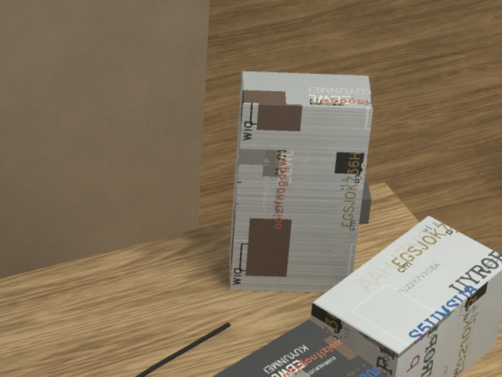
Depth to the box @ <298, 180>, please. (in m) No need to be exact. 1.2m
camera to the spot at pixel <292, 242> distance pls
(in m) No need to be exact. 1.2m
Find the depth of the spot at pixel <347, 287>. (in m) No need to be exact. 1.2m
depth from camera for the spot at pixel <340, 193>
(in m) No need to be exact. 1.2m
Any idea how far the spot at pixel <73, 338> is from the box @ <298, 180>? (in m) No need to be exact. 0.2m
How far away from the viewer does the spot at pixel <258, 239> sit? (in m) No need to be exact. 1.2m
